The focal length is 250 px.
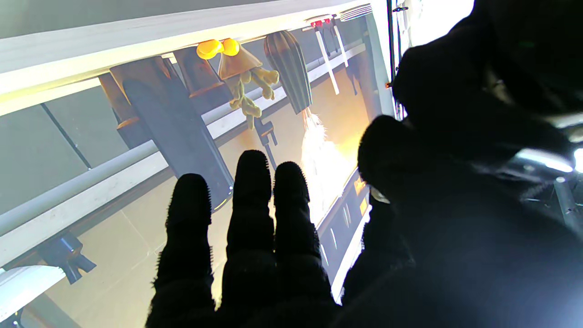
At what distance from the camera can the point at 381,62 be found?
1062mm

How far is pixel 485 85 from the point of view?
8.0cm

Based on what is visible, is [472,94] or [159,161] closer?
[472,94]

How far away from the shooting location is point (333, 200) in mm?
764

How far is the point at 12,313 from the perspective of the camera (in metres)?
0.249

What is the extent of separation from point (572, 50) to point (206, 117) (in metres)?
0.426

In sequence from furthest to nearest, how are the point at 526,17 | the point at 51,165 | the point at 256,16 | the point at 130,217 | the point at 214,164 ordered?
the point at 256,16, the point at 214,164, the point at 130,217, the point at 51,165, the point at 526,17

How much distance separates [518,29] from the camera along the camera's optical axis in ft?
0.229

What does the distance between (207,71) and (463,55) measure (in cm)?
41.9

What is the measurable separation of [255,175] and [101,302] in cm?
34.6

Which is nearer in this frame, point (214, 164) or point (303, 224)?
point (303, 224)

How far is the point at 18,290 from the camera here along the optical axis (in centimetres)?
25.3

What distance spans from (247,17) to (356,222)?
71.7 cm

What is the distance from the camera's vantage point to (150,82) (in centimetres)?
35.8

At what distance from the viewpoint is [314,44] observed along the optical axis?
2.243ft

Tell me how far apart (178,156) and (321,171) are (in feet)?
1.368

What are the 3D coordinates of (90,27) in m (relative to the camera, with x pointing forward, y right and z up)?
(0.303, -0.248, 0.169)

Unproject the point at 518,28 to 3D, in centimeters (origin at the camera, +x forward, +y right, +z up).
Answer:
(7.0, 6.5, 3.9)

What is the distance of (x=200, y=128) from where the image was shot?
416 millimetres

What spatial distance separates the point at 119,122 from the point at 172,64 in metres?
0.122

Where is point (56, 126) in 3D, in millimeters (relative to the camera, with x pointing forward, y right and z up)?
(280, -268, 42)

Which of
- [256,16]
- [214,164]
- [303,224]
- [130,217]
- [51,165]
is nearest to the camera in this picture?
[303,224]
